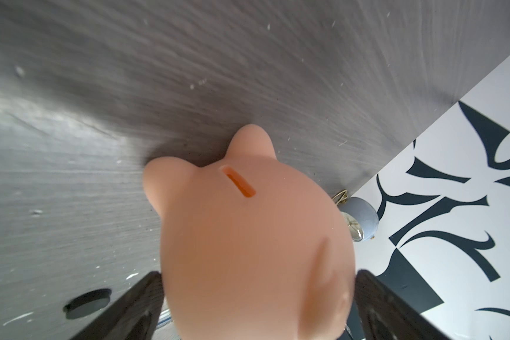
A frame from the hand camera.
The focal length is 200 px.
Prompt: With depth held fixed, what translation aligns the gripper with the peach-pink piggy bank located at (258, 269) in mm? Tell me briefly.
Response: 1mm to the right and 23mm up.

